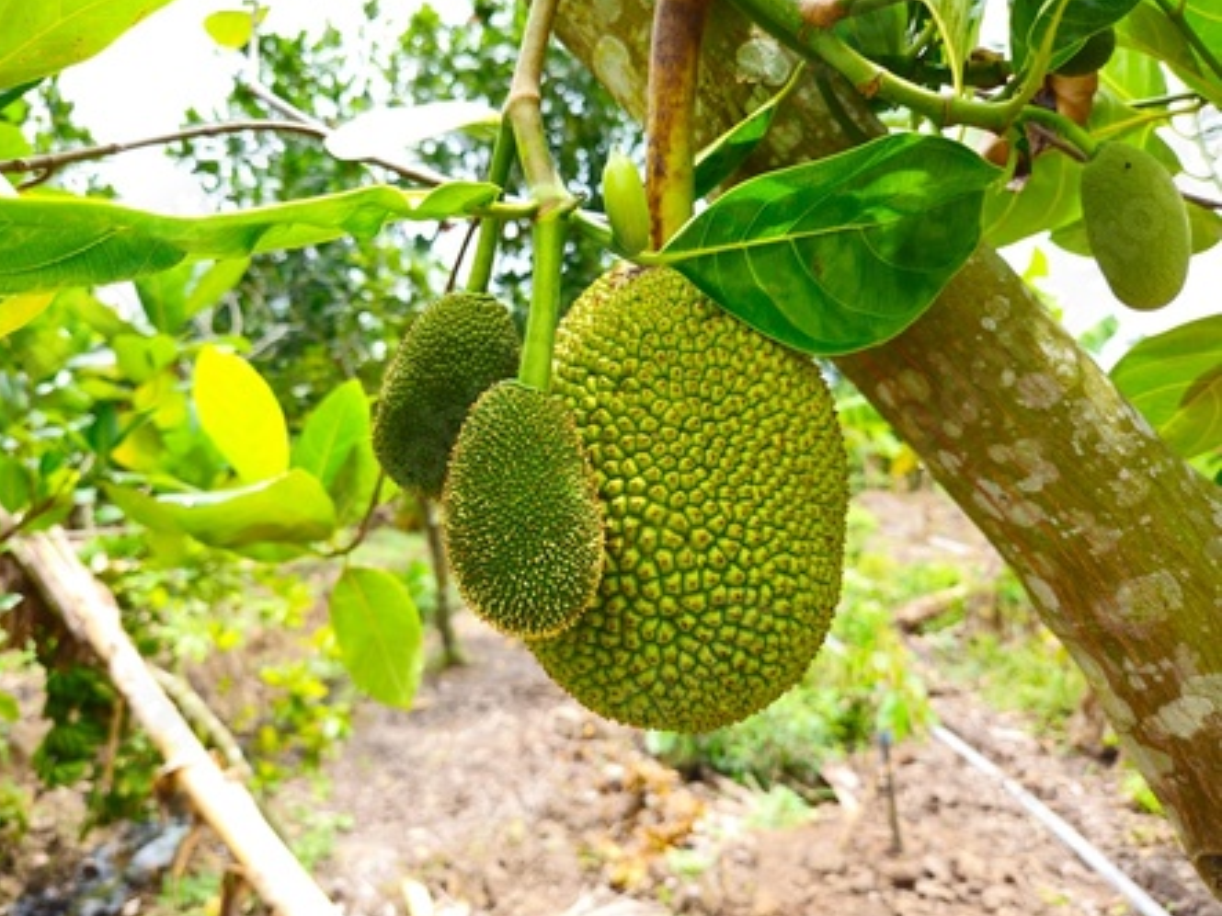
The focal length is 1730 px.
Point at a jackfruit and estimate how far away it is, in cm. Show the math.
Location: (699, 506)
Edge pixels: (677, 274), (710, 727)
Apparent size = √((710 - 677)² + (727 - 274)²) = 454 px
Actual size ≈ 18.7 cm
Distance = focal length × actual size / apparent size = 1730 × 18.7 / 454 = 71.3 cm
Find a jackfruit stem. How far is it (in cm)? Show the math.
Location: (544, 299)
Edge pixels: (533, 387), (553, 211)
Apparent size = √((553 - 533)² + (387 - 211)²) = 177 px
Actual size ≈ 7.1 cm
Distance = focal length × actual size / apparent size = 1730 × 7.1 / 177 = 69.4 cm
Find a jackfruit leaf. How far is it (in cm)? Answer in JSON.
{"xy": [122, 233], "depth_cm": 55.5}
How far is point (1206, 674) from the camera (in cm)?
68.0
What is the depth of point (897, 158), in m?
0.62
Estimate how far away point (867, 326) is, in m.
0.65
